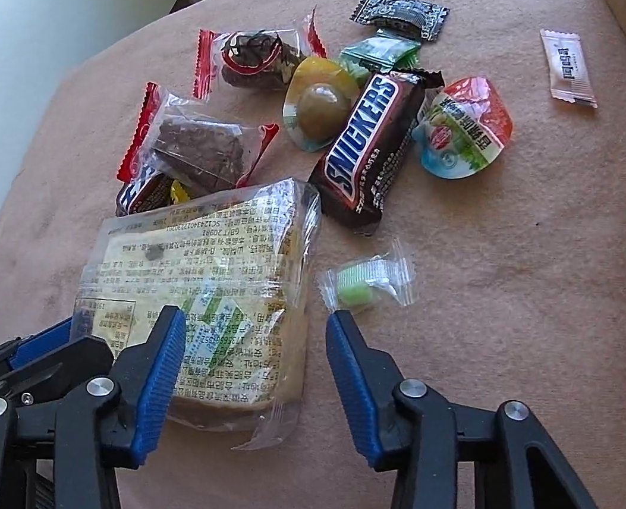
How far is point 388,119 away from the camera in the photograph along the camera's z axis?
0.440 ft

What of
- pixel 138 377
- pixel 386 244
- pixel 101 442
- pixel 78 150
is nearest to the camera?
pixel 101 442

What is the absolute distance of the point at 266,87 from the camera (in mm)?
187

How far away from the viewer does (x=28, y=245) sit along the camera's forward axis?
27.8cm

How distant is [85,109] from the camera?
30.9 centimetres

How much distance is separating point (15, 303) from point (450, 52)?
0.396m

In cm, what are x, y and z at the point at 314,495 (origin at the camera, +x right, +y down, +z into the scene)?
(0.4, 9.4, 12.1)

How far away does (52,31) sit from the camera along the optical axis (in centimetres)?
37.8

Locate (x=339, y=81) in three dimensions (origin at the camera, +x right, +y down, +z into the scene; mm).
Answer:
(14, -79, 155)

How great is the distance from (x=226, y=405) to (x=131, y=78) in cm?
30.1

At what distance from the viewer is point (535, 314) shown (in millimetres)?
110

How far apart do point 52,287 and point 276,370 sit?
0.744ft

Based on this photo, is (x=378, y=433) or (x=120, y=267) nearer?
(x=378, y=433)

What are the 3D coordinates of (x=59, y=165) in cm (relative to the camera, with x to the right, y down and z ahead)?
(-25.2, -8.8, 29.6)

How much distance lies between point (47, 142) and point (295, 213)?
1.272 ft

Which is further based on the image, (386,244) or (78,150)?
(78,150)

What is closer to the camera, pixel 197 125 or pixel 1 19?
pixel 197 125

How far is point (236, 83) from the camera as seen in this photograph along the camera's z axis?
0.602 feet

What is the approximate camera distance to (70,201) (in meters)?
0.260

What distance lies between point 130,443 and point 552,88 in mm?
189

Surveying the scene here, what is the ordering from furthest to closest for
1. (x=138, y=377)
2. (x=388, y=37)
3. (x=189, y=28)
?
(x=189, y=28) → (x=388, y=37) → (x=138, y=377)

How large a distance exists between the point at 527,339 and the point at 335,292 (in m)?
0.074

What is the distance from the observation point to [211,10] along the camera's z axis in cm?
25.6
